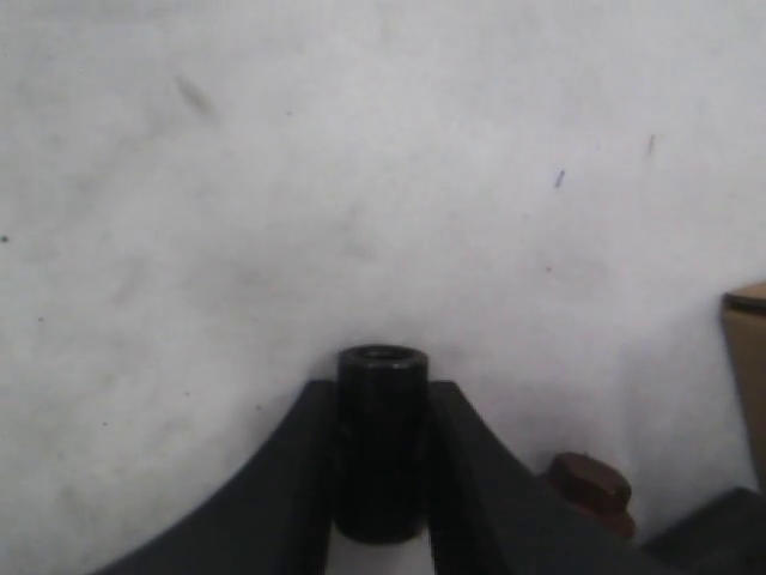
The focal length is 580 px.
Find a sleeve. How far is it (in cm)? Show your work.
Pixel: (383, 461)
Endpoints: (378, 544), (383, 345)
Apparent size = √((383 − 378)² + (544 − 345)²) = 199 px
Real size ≈ 3.5 cm
Distance = focal length × real size / apparent size = 580 × 3.5 / 199 = 10.2 cm
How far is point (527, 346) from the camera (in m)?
0.127
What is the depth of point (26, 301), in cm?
11.5
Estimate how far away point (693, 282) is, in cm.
13.1
